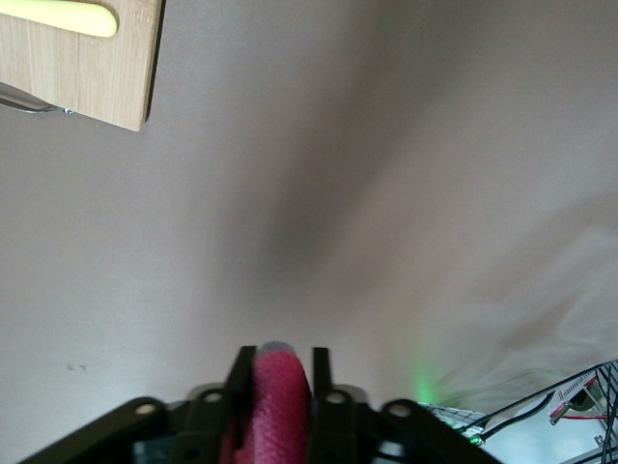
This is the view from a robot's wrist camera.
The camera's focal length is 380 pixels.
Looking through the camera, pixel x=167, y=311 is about 54.2 centimeters away.
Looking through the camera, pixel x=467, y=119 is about 36.7 centimeters away.
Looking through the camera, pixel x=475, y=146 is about 38.6 centimeters away.
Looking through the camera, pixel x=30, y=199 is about 41.1 centimeters away.
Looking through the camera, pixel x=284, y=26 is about 31.0 centimeters away.
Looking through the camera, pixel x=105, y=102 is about 33.5 centimeters away.
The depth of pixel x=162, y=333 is 57.6 centimeters.
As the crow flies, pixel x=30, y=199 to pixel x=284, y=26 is 33.5 centimeters.
